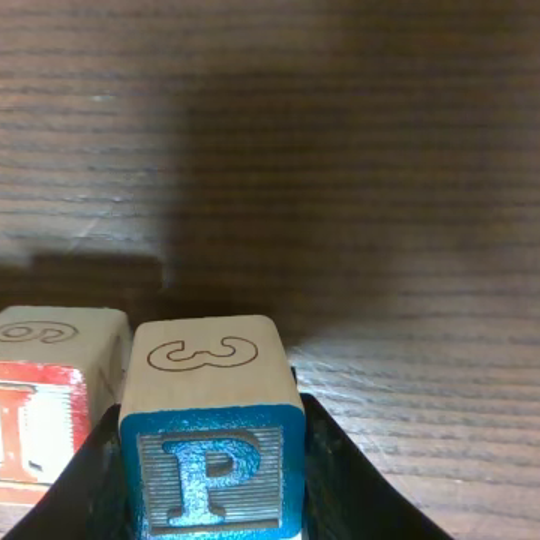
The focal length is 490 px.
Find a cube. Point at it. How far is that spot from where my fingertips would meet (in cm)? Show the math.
Where the fingertips would meet: at (200, 446), depth ≈ 9.5 cm
Cube: at (210, 414), depth ≈ 7.6 cm
Ahead = object depth − fingertip depth = 7.6 − 9.5 = -1.9 cm
Right of the fingertips ≈ 0.2 cm
Down from the fingertips ≈ -1.2 cm
Total distance = √(ahead² + right² + down²) = √((-1.9)² + 0.2² + (-1.2)²) = 2.3 cm
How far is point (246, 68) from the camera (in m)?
0.099
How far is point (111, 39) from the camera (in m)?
0.100
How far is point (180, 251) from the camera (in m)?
0.110
